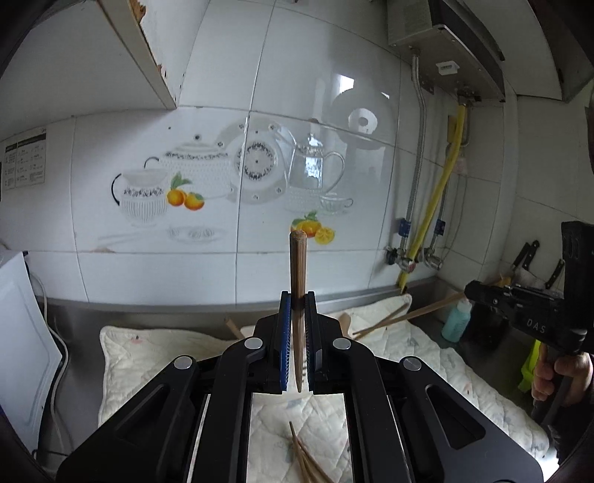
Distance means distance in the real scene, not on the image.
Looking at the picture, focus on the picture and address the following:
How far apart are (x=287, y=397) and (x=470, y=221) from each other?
0.699m

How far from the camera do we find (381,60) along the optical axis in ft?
1.263

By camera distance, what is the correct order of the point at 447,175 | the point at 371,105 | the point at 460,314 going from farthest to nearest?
the point at 460,314
the point at 447,175
the point at 371,105

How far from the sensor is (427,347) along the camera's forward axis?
1.623ft

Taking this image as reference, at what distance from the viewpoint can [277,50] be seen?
30.9cm

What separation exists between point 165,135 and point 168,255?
0.677 ft

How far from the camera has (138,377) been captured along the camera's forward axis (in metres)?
0.295

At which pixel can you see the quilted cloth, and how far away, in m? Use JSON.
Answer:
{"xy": [148, 356], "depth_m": 0.340}

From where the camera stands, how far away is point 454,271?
632 millimetres

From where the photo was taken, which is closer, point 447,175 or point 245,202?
point 245,202

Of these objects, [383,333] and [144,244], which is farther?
[383,333]

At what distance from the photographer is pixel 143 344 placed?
1.107 feet

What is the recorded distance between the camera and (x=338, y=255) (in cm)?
49.9

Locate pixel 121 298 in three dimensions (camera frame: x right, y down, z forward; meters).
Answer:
(-0.349, 0.115, 0.338)

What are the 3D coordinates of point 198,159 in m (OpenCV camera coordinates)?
(-0.164, -0.130, 0.329)

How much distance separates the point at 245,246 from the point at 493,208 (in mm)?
691

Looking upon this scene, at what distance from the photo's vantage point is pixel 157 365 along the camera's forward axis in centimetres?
34.0

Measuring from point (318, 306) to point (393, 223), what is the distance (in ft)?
0.893
